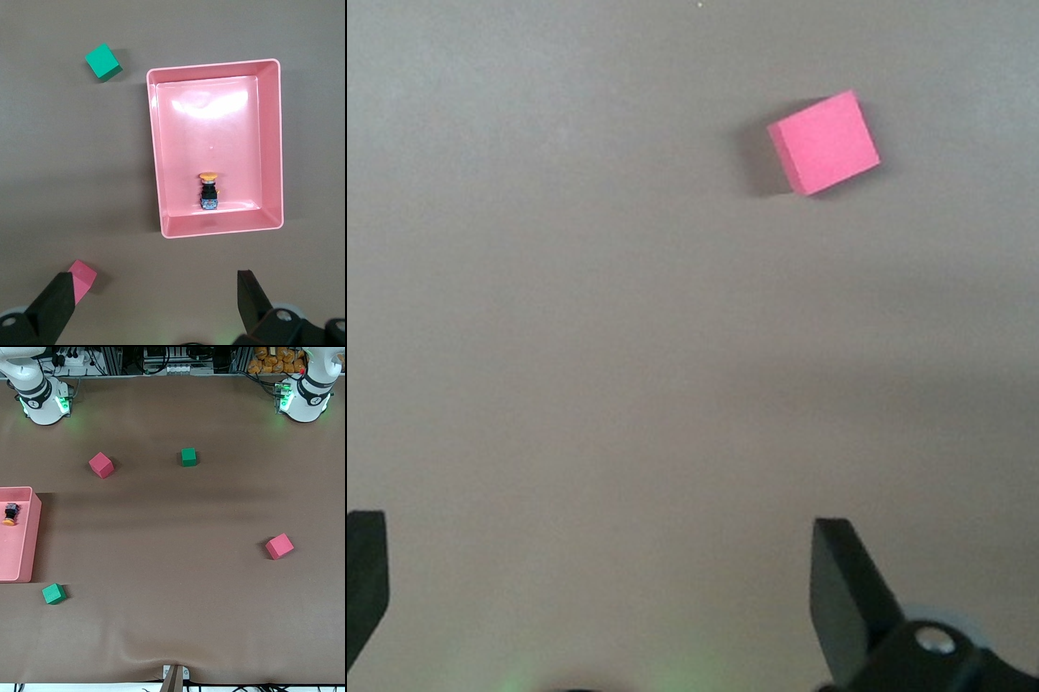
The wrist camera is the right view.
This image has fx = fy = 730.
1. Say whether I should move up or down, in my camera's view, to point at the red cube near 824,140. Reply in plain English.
To point right at the red cube near 824,140, the image-frame shift for the gripper is up.
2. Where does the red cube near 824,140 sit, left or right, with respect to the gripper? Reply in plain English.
Relative to the end effector, the red cube near 824,140 falls on the right.
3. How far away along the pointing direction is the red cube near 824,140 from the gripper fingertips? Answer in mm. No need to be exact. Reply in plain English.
In the gripper's forward direction, the gap from the tips to the red cube near 824,140 measures 384 millimeters.
